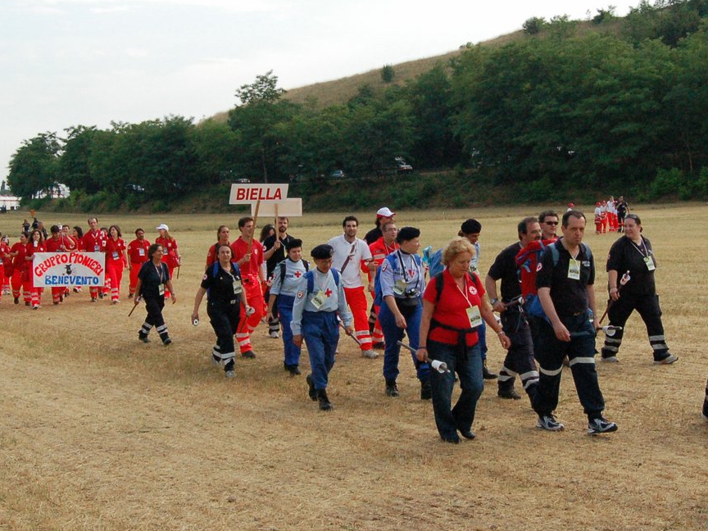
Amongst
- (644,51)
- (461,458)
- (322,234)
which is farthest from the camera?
(644,51)

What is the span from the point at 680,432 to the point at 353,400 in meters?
3.56

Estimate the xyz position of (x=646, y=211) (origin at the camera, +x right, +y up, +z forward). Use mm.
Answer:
(18977, 3542, 53196)

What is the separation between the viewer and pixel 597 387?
24.2 ft

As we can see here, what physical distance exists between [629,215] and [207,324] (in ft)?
28.5

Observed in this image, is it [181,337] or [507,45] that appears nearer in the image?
[181,337]

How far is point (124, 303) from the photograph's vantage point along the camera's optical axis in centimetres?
1995

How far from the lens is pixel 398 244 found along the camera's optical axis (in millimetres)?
9582

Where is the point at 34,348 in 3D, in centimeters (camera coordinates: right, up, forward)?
(-518, -134, 1375)

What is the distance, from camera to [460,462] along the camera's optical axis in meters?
7.00

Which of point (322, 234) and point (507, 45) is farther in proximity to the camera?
point (507, 45)

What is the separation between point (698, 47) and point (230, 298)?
6319 cm

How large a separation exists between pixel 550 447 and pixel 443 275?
1.75 m

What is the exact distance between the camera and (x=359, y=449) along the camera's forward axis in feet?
24.9

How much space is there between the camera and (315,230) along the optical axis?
5204cm

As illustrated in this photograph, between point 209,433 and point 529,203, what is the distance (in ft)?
209

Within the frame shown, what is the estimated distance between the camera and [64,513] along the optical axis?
621cm

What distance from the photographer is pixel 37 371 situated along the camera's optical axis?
11.8 meters

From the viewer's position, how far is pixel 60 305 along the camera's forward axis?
19.9 m

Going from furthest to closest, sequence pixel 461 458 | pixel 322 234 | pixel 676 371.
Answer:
pixel 322 234
pixel 676 371
pixel 461 458

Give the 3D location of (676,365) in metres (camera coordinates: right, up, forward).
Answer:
(3.96, -1.22, 10.14)

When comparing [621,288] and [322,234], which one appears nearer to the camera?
[621,288]

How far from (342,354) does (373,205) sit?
216 feet
